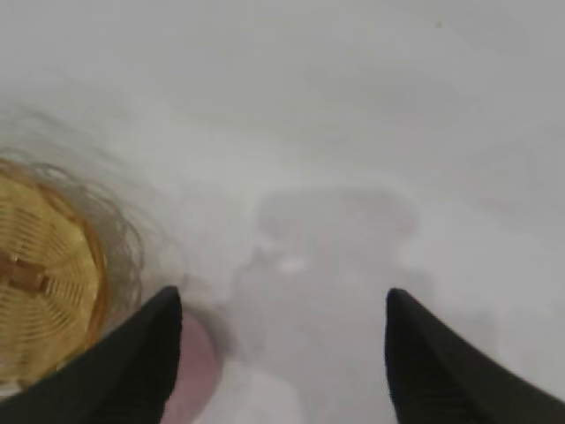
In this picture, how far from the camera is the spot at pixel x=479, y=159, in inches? 10.2 inches.
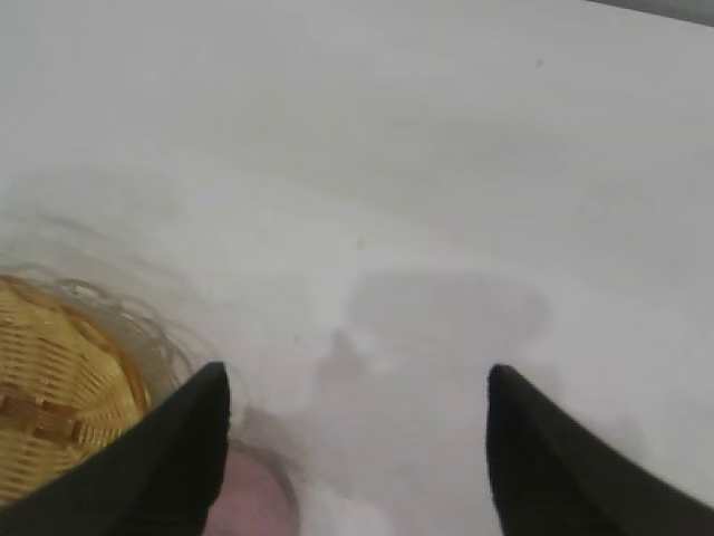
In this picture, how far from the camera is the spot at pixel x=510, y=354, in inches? 10.2 inches.
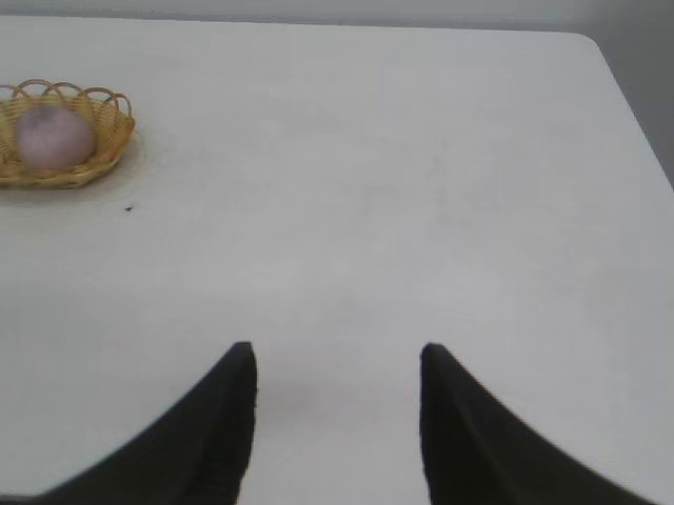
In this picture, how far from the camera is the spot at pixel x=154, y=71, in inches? 22.7 inches.
